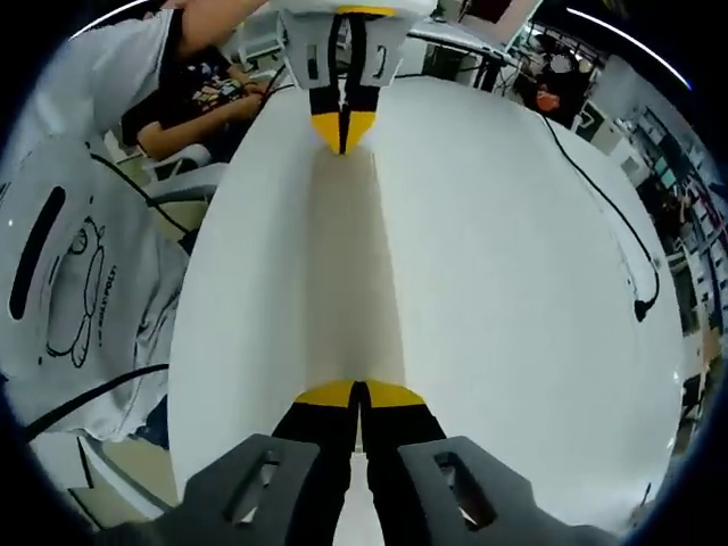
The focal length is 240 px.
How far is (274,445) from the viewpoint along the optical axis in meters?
0.054

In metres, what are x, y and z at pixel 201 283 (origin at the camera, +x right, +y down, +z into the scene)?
(-0.132, 0.009, 0.168)

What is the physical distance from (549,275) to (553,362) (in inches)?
3.45

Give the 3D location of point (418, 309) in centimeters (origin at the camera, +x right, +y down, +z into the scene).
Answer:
(4.1, 2.7, 17.0)

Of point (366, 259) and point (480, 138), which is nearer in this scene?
point (366, 259)

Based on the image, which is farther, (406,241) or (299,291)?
(406,241)

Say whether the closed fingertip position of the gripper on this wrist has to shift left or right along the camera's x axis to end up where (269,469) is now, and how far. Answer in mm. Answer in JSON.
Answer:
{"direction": "left", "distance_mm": 37}

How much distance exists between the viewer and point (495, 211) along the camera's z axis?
0.217 meters

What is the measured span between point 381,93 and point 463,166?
0.664 ft

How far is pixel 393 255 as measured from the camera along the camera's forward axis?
187 mm

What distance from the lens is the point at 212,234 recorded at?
18.8 cm

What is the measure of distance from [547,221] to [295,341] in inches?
11.76

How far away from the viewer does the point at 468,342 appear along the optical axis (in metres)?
0.160

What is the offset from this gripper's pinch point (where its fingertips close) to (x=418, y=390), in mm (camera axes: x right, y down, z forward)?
(27, 25, 17)

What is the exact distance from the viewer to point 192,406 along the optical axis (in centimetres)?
12.6

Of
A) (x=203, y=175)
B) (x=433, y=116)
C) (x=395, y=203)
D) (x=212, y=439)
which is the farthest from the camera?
(x=203, y=175)

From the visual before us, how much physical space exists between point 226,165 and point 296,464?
1.363 feet

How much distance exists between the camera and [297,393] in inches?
5.54

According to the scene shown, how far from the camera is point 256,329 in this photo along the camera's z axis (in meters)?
0.157

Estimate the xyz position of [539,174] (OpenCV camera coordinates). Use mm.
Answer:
(264, -145, 260)

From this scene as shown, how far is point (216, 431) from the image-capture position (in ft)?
0.397

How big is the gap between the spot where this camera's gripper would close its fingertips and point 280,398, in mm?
72

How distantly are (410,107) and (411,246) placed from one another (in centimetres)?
25.4

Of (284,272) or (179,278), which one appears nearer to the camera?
(284,272)

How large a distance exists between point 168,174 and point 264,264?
1.764 ft

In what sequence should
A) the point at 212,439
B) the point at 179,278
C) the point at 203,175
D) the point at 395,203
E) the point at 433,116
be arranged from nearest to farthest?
the point at 212,439, the point at 395,203, the point at 179,278, the point at 433,116, the point at 203,175

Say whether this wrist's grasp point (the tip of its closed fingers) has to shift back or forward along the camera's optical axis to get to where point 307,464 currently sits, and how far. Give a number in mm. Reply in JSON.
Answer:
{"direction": "back", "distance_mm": 81}
